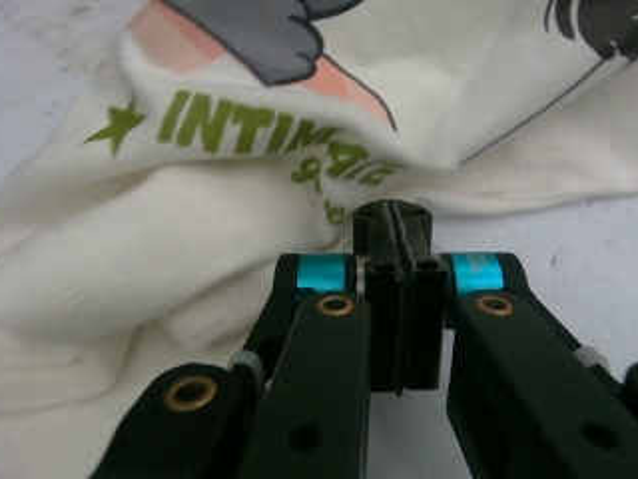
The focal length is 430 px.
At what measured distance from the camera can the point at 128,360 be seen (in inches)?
4.40

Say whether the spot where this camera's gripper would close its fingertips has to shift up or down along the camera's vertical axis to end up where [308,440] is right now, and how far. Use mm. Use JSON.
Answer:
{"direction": "down", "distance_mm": 17}

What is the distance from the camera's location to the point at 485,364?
2.47 inches

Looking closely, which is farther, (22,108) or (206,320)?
(22,108)

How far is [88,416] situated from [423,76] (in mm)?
134

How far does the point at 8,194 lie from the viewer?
0.456 feet

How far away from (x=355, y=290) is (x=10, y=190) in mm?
116

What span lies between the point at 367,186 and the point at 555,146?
56 millimetres

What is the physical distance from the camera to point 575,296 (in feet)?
0.342

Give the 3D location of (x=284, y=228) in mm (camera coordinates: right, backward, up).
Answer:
(-9, -117, 3)

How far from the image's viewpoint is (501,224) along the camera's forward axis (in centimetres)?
11.7

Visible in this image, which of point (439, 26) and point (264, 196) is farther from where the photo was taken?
point (439, 26)

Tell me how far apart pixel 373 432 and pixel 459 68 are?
113 millimetres

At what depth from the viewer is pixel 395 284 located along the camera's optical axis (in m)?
0.078

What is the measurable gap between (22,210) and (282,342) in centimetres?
9.7

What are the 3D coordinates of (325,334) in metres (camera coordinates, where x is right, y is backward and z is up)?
(0.001, -0.066, -0.015)

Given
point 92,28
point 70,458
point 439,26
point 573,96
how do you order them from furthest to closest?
point 92,28 → point 439,26 → point 573,96 → point 70,458

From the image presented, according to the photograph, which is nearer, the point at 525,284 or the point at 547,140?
the point at 525,284

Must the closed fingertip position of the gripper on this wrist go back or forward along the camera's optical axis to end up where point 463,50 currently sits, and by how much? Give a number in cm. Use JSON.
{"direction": "forward", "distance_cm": 2.9}

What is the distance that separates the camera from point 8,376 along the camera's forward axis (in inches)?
4.42

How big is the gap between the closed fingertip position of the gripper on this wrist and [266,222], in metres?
0.032

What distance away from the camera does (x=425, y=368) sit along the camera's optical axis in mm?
83

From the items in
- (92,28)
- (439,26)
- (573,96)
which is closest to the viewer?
(573,96)

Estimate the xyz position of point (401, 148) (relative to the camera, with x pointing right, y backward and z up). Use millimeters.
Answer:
(22, -114, 24)

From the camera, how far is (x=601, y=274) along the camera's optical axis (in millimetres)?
106

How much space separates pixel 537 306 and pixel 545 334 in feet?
0.051

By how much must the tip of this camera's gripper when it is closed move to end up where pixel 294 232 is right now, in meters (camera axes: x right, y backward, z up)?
(-0.023, -0.006, 0.008)
